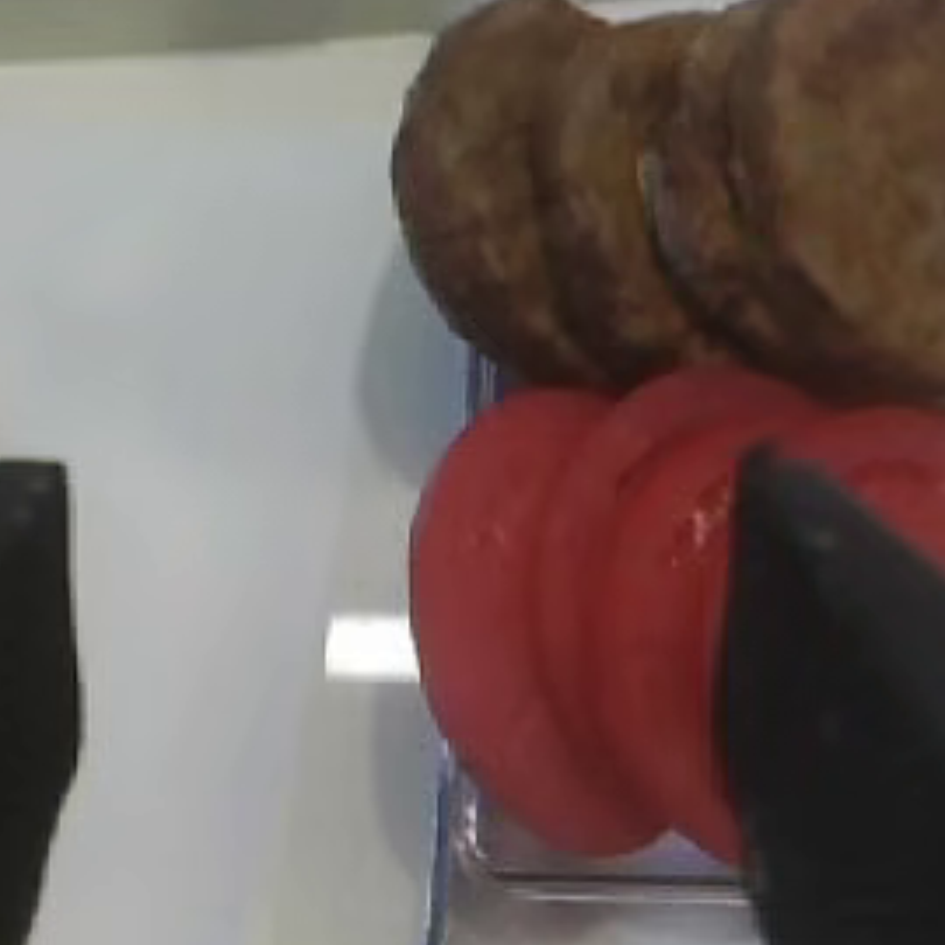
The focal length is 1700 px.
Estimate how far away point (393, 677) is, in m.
0.354
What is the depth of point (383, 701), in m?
0.352
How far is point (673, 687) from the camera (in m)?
0.300
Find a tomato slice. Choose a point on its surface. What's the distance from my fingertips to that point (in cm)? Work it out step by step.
Where the fingertips would meet: at (395, 587), depth ≈ 12.2 cm
Tomato slice: at (474, 551), depth ≈ 30.4 cm
Forward = object depth - fingertip depth = 30.4 - 12.2 = 18.2 cm
Right of the fingertips ≈ 1.3 cm
Down from the fingertips ≈ 3.1 cm
Straight-line distance = √(forward² + right² + down²) = √(18.2² + 1.3² + 3.1²) = 18.5 cm
